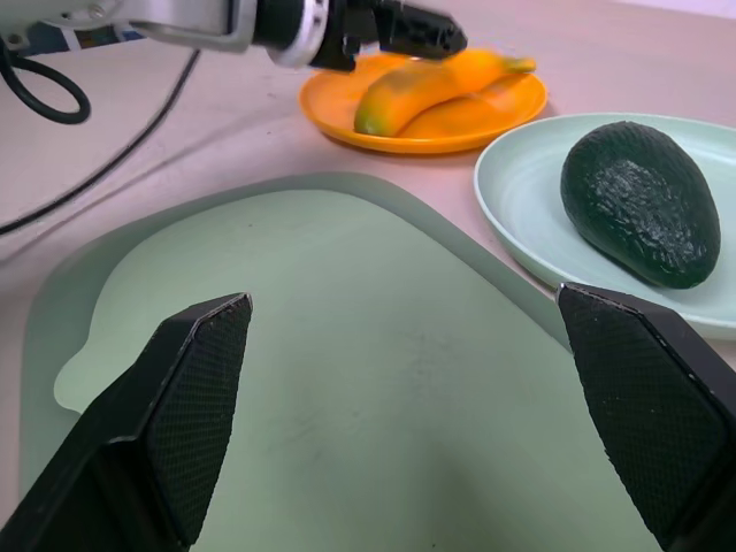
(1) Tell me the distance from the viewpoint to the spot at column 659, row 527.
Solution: The spot at column 659, row 527 sits about 2.7 inches away.
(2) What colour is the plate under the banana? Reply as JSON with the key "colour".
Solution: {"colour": "orange"}
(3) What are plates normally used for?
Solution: Serving or holding food
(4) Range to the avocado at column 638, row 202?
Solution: Maybe 8.3 inches.
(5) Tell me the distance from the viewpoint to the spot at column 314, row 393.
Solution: Around 7.1 inches.
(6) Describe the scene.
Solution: Two black gripper fingers reach over a green mat on a pale pinkish table. To the right, a dark green avocado sits on a pale plate, and further back a yellow-orange banana lies on another plate. Part of another robot arm and a black cable are visible at the upper left.
